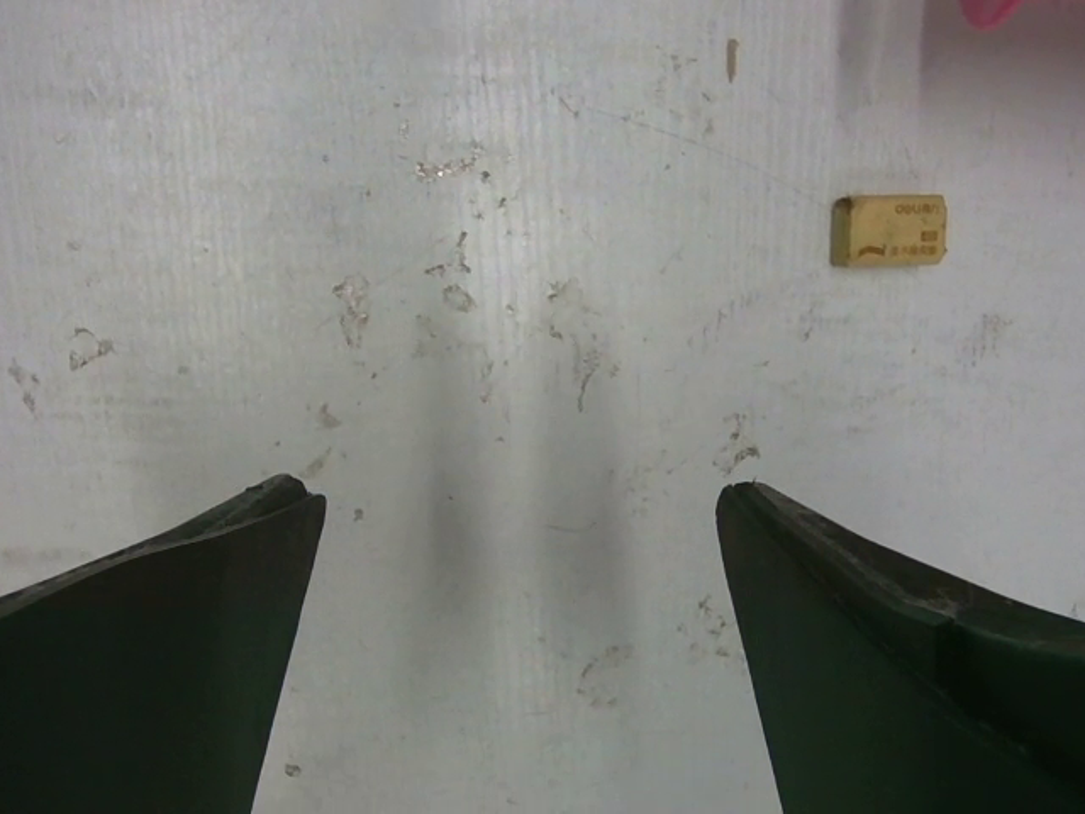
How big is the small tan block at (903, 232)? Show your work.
Real span ≈ 3.6 cm
Edges: (831, 232), (946, 232)
Apparent span = 946 − 831 = 115 px
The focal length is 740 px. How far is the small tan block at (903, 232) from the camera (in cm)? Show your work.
Distance from the camera = focal length × real span / apparent span = 740 × 3.6 / 115 = 23.2 cm
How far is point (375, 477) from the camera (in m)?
0.24
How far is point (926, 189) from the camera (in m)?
0.24
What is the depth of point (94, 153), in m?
0.21
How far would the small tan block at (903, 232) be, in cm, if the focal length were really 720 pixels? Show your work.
Distance from the camera = focal length × real span / apparent span = 720 × 3.6 / 115 = 22.5 cm
